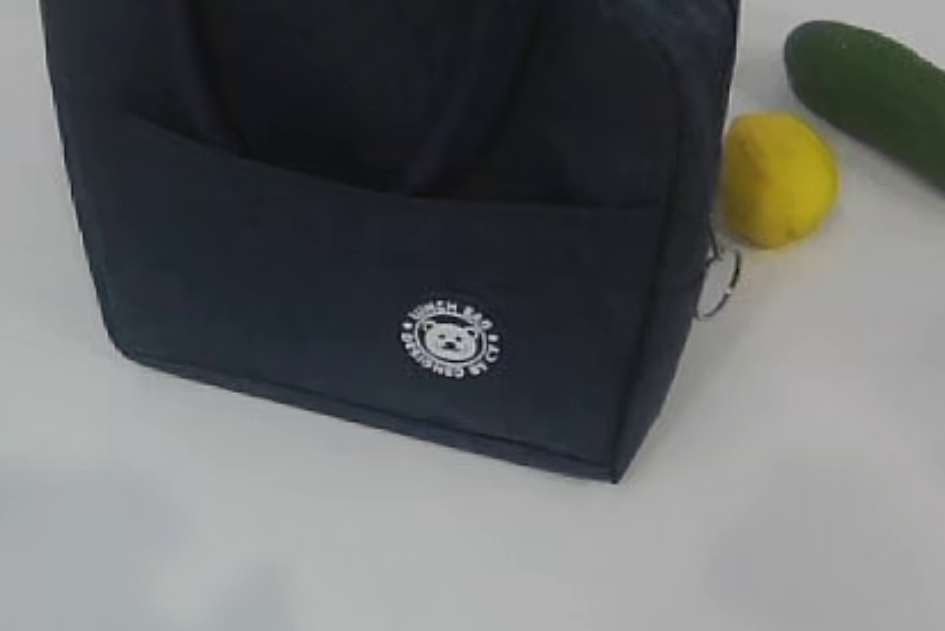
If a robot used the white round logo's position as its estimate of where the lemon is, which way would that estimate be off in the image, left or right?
left
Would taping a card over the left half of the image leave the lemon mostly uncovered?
yes
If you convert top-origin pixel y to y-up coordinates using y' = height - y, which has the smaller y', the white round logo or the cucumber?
the white round logo
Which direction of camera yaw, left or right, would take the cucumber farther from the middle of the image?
left
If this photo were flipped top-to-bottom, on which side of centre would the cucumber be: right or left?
right
